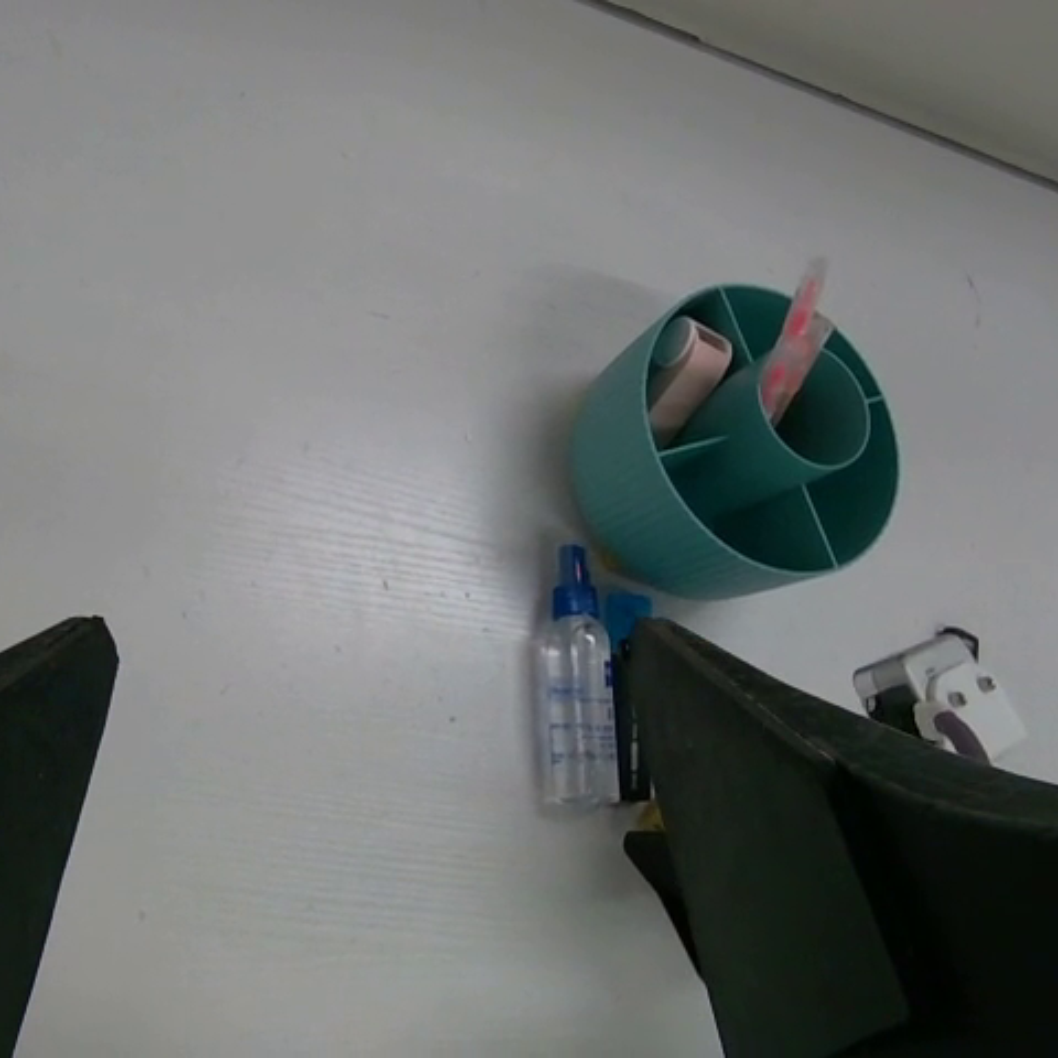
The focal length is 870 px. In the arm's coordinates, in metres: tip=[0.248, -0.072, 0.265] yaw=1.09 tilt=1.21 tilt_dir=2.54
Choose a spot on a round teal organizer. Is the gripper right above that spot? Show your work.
Round teal organizer: pixel (629, 472)
Where the gripper would land: (218, 743)
Error right in the picture ≈ 0.172 m
Error up in the picture ≈ 0.119 m
Picture right, in the arm's axes = (cos(yaw), sin(yaw)) = (cos(1.09), sin(1.09)) = (0.462, 0.887)
Picture up, in the arm's axes = (-sin(yaw), cos(yaw)) = (-0.887, 0.462)
Move = error right × picture right + error up × picture up = 0.172 × (0.462, 0.887) + 0.119 × (-0.887, 0.462) = (-0.026, 0.208) m
New position = tip + move = (0.248, -0.072) + (-0.026, 0.208) = (0.222, 0.136) m
Distance to move = √((-0.026)² + 0.208²) = 0.210 m
Lined up (within 0.02 m)? 0.210 ≥ 0.02, so no
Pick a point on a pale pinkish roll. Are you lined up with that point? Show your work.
Pale pinkish roll: pixel (682, 371)
Where the gripper would land: (218, 743)
Error right in the picture ≈ 0.194 m
Error up in the picture ≈ 0.165 m
Picture right, in the arm's axes = (cos(yaw), sin(yaw)) = (cos(1.09), sin(1.09)) = (0.462, 0.887)
Picture up, in the arm's axes = (-sin(yaw), cos(yaw)) = (-0.887, 0.462)
Move = error right × picture right + error up × picture up = 0.194 × (0.462, 0.887) + 0.165 × (-0.887, 0.462) = (-0.057, 0.248) m
New position = tip + move = (0.248, -0.072) + (-0.057, 0.248) = (0.191, 0.176) m
Distance to move = √((-0.057)² + 0.248²) = 0.254 m
Lined up (within 0.02 m)? 0.254 ≥ 0.02, so no
